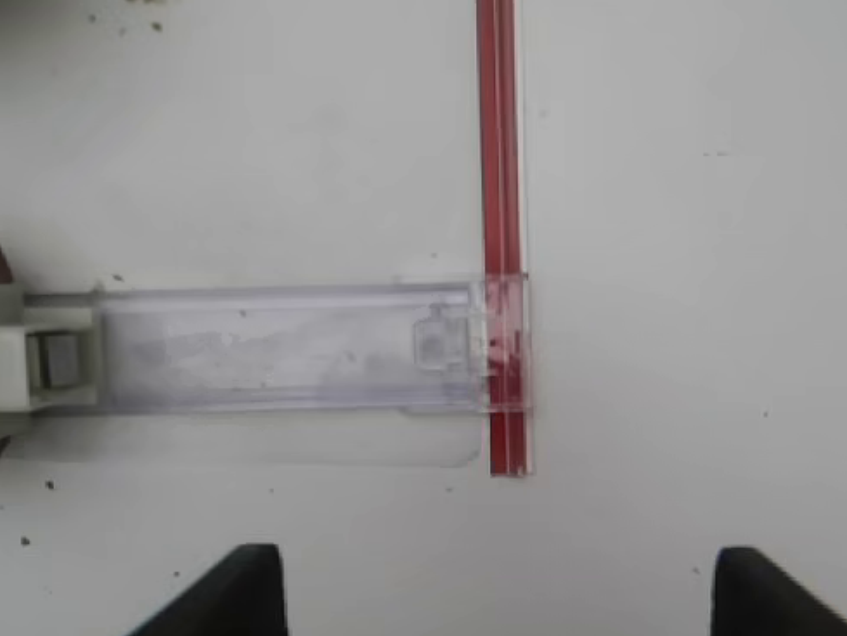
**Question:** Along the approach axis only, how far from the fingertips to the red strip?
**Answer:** 12.1 cm.

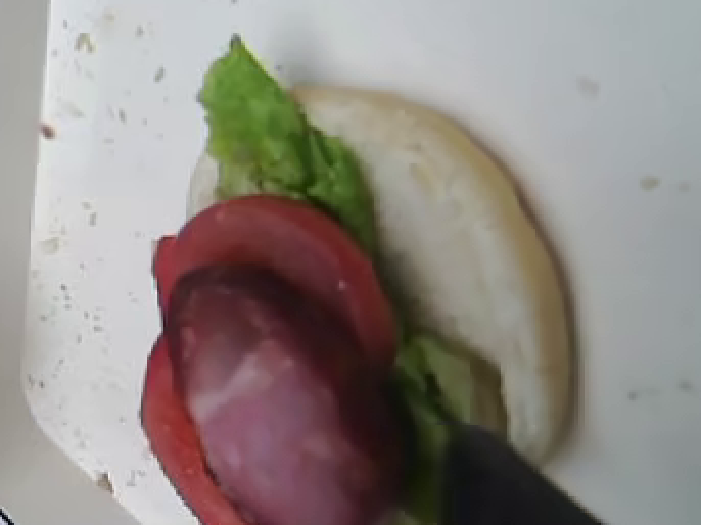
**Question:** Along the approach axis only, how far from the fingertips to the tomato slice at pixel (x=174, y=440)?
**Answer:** 8.8 cm.

